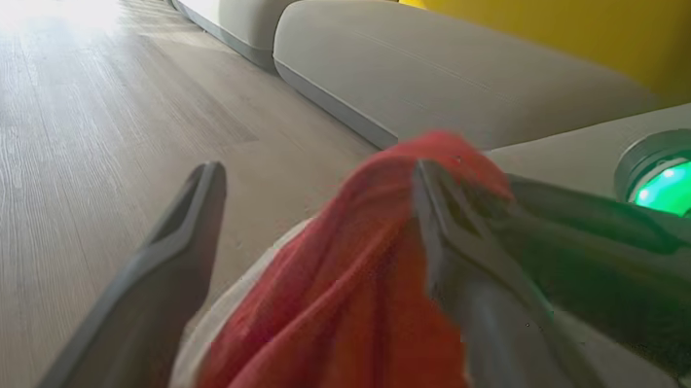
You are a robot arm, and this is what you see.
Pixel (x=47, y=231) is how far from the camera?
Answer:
approx. 92.7 centimeters
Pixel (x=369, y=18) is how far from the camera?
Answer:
approx. 140.3 centimeters
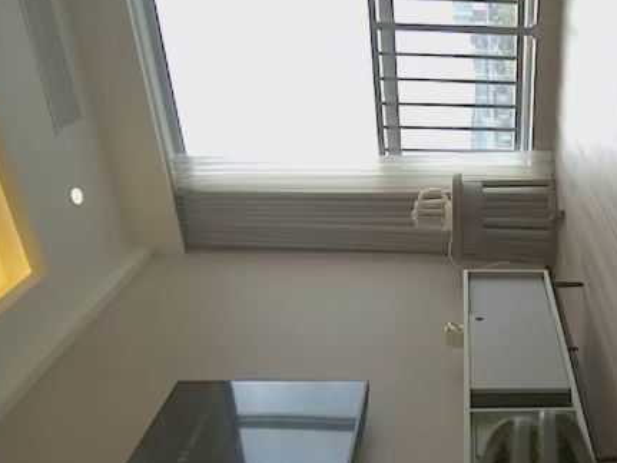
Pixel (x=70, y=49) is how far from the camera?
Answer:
approx. 396.5 centimeters
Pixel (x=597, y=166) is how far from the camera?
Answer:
approx. 231.7 centimeters
